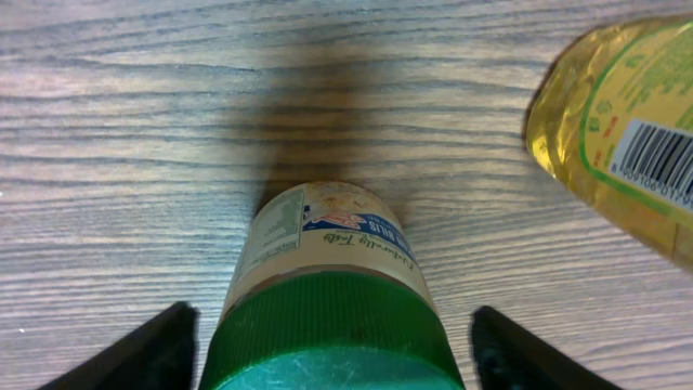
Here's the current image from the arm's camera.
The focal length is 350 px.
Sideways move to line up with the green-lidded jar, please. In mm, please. left 2
